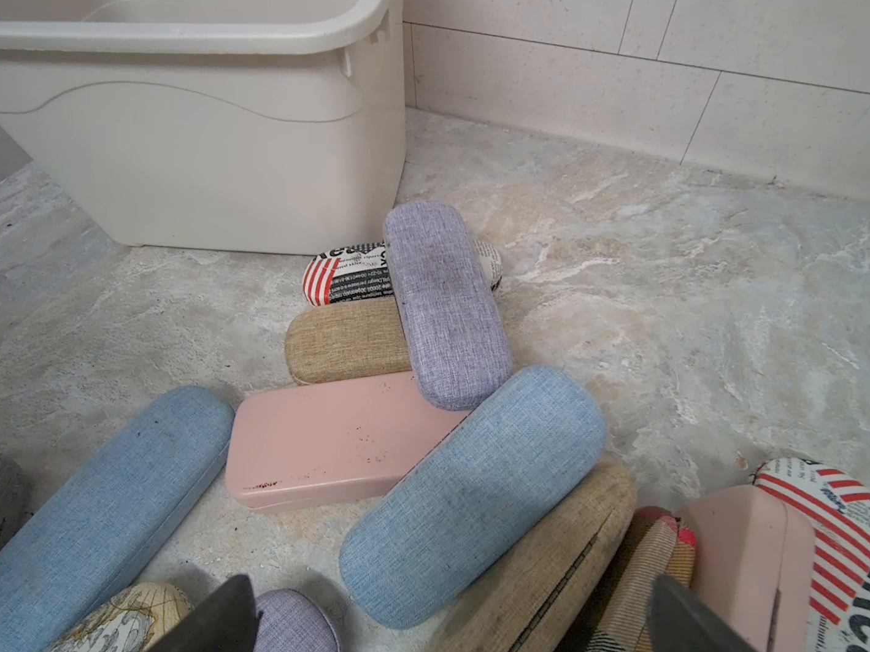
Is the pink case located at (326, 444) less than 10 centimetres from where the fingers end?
no

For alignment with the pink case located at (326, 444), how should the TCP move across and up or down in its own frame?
left by 7.5 centimetres, down by 7.1 centimetres

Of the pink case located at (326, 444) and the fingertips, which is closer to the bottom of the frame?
the fingertips

